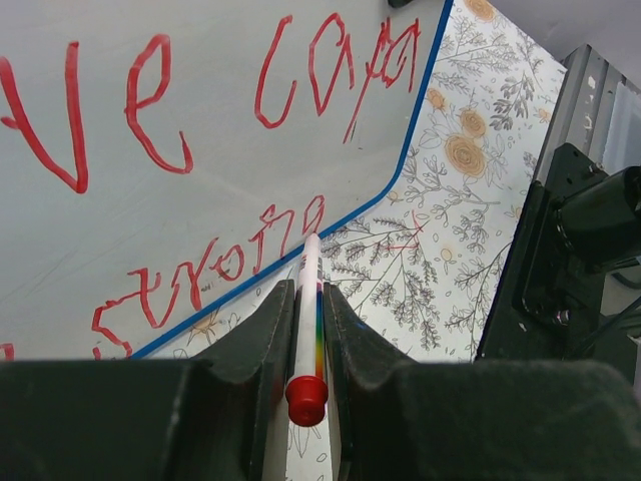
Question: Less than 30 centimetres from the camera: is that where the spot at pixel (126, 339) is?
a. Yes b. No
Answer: a

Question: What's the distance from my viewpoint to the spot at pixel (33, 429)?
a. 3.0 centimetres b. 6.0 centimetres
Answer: a

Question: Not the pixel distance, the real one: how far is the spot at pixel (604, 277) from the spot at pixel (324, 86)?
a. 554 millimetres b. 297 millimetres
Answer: b

